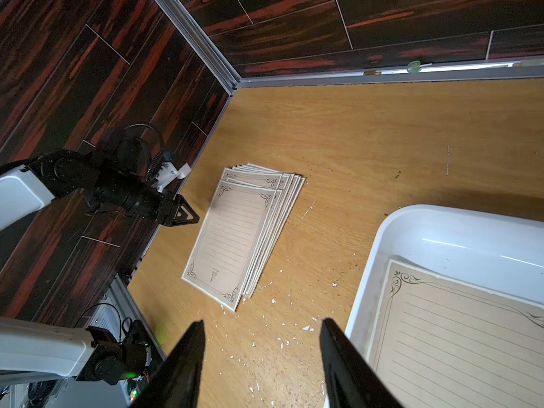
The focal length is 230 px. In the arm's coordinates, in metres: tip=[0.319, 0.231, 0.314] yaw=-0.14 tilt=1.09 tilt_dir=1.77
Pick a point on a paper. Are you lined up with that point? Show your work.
Paper: at (468, 346)
Spot straight below the gripper: (373, 341)
Gap right in the image: about 0.102 m
Gap up in the image: about -0.005 m
Image right, in the arm's axes = (cos(yaw), sin(yaw)) = (cos(-0.14), sin(-0.14)) = (0.990, -0.140)
Image up, in the arm's axes = (-sin(yaw), cos(yaw)) = (0.140, 0.990)
Move = gap right * image right + gap up * image up = 0.102 * (0.990, -0.140) + (-0.005) * (0.140, 0.990) = (0.100, -0.019) m
New position = tip + move = (0.319, 0.231) + (0.100, -0.019) = (0.419, 0.212) m
Length of the move = sqrt(0.100^2 + (-0.019)^2) = 0.102 m
Lined up (within 0.02 m)? 0.102 >= 0.02, so no
